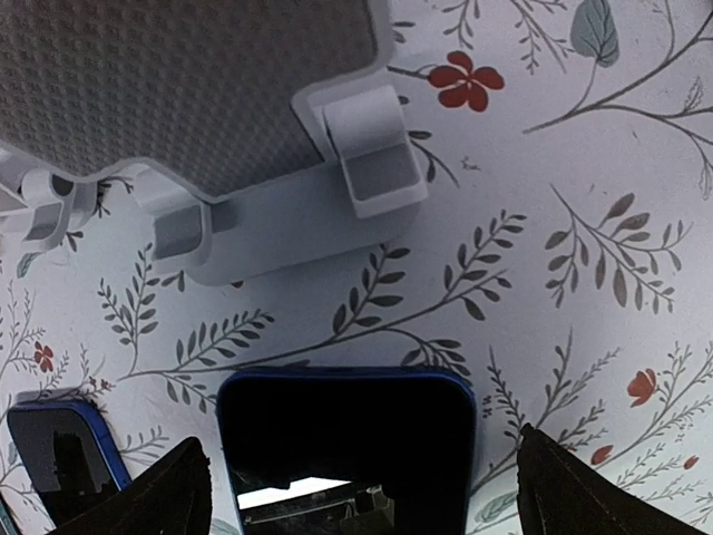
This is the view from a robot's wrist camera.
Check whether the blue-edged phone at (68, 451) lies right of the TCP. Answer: no
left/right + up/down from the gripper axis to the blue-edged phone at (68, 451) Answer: 11.9 centimetres left, 2.8 centimetres down
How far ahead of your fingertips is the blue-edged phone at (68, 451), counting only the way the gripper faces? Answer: 0.6 centimetres
